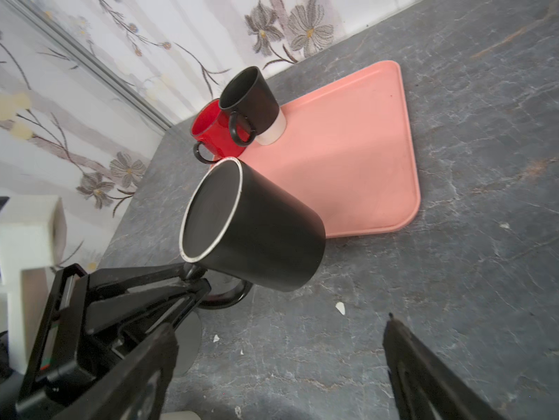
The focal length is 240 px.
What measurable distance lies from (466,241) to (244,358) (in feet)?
0.87

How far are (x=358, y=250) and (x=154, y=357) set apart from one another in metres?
0.23

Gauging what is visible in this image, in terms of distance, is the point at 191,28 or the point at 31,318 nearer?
the point at 31,318

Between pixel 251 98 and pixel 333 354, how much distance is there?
1.114ft

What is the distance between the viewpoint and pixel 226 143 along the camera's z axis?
0.46 metres

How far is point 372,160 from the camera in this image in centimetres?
30.6

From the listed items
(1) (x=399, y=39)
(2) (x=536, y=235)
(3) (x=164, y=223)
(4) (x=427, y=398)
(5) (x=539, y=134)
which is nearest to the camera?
(4) (x=427, y=398)

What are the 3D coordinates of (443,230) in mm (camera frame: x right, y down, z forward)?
(160, 18, 233)

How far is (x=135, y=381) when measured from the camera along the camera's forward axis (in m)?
0.07

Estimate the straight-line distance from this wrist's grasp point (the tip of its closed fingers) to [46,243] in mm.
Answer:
121

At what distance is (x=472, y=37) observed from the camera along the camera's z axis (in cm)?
30.7

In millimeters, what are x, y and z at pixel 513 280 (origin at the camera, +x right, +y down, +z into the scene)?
(187, 53, 191)

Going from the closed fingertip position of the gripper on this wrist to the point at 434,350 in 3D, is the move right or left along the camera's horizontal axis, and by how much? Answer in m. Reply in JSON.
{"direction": "right", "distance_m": 0.130}

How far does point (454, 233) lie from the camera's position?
0.23 meters

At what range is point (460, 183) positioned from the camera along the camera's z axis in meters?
0.24

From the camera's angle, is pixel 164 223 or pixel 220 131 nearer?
pixel 220 131

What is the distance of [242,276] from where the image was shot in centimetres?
17.8

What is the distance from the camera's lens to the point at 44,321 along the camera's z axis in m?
0.15

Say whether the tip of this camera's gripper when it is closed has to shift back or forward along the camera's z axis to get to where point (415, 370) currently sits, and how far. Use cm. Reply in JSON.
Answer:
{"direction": "back", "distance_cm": 2.2}

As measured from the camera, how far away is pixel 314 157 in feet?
1.20

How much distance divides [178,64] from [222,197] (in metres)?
0.66

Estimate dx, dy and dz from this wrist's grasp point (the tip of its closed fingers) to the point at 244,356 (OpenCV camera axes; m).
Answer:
(-0.041, 0.118, 0.196)

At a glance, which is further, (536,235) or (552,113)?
(552,113)

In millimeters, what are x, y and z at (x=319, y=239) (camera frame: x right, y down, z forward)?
(33, 23, 197)

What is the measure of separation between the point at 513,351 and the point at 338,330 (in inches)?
5.22

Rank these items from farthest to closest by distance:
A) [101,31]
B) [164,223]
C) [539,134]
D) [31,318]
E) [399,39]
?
[101,31]
[164,223]
[399,39]
[539,134]
[31,318]

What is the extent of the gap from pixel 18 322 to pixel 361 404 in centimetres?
24.8
